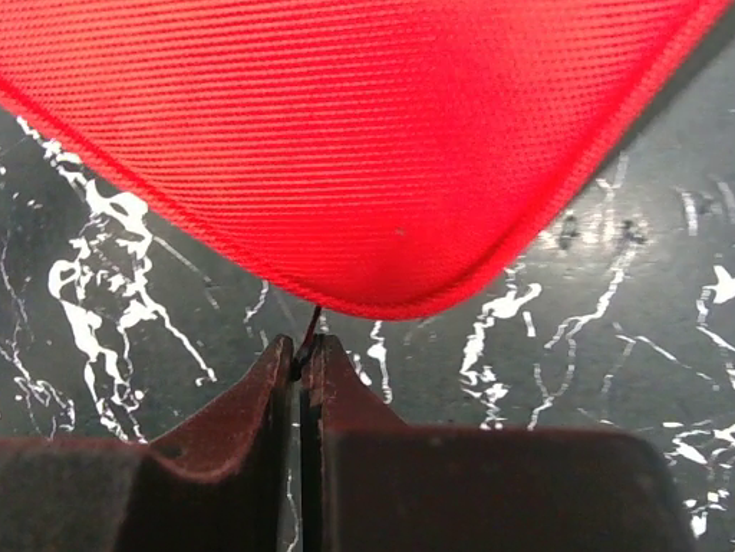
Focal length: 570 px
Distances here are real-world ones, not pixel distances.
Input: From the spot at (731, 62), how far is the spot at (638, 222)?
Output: Approx. 5.7 cm.
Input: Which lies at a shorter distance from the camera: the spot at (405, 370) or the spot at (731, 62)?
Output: The spot at (731, 62).
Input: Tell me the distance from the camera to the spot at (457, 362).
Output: Approx. 24.2 cm.
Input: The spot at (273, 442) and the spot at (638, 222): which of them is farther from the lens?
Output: The spot at (638, 222).
